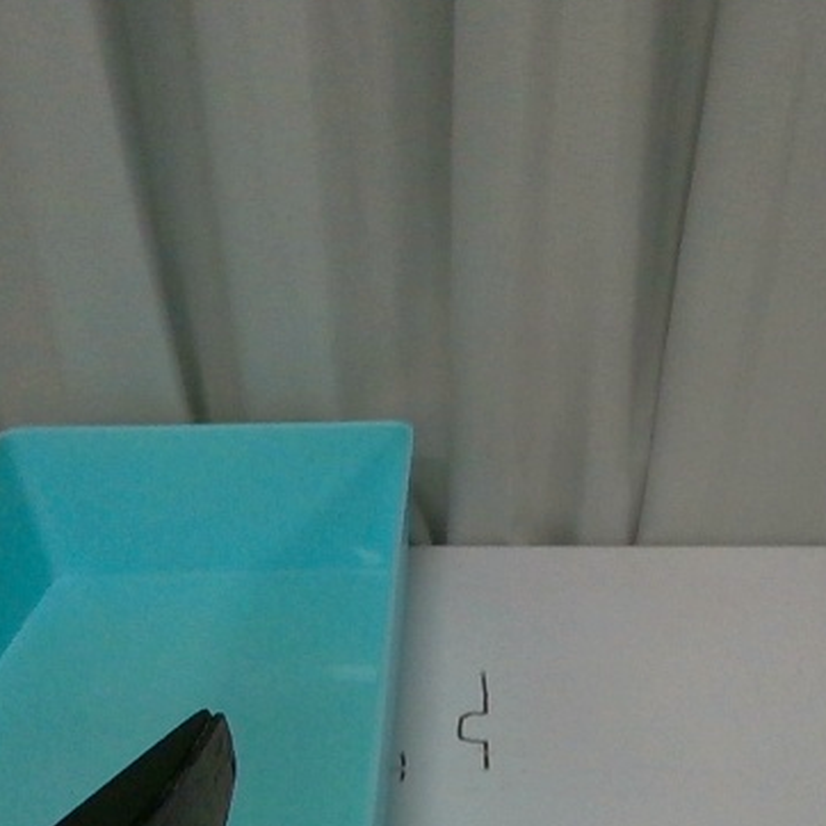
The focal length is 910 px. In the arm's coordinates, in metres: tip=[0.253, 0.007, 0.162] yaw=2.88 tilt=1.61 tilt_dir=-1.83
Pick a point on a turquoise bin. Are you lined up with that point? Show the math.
Turquoise bin: at (185, 436)
Spot straight below the gripper: below the picture
Gap right in the picture ≈ -0.179 m
Gap up in the picture ≈ 0.385 m
Picture right, in the arm's axes = (cos(yaw), sin(yaw)) = (cos(2.88), sin(2.88)) = (-0.966, 0.259)
Picture up, in the arm's axes = (-sin(yaw), cos(yaw)) = (-0.259, -0.966)
Move = gap right × picture right + gap up × picture up = -0.179 × (-0.966, 0.259) + 0.385 × (-0.259, -0.966) = (0.073, -0.418) m
Target = tip + move = (0.253, 0.007) + (0.073, -0.418) = (0.326, -0.411) m
Distance to move = √(0.073² + (-0.418)²) = 0.424 m
Lined up (within 0.02 m)? 0.424 ≥ 0.02, so no
